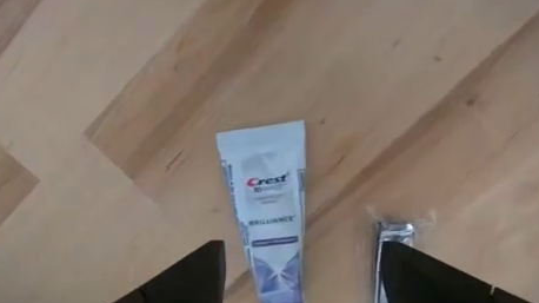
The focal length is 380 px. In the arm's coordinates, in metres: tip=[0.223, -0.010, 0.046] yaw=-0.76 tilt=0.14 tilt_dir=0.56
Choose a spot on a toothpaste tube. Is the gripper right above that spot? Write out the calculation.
Toothpaste tube: pixel (274, 252)
Spot straight below the gripper: (295, 224)
Error right in the picture ≈ -0.008 m
Error up in the picture ≈ -0.010 m
Picture right, in the arm's axes = (cos(yaw), sin(yaw)) = (cos(-0.76), sin(-0.76)) = (0.725, -0.689)
Picture up, in the arm's axes = (-sin(yaw), cos(yaw)) = (0.689, 0.725)
Move = error right × picture right + error up × picture up = -0.008 × (0.725, -0.689) + (-0.010) × (0.689, 0.725) = (-0.013, -0.002) m
Goal = tip + move = (0.223, -0.010) + (-0.013, -0.002) = (0.210, -0.012) m
Length of the move = √((-0.013)² + (-0.002)²) = 0.013 m
Lined up (within 0.02 m)? 0.013 < 0.02, so yes
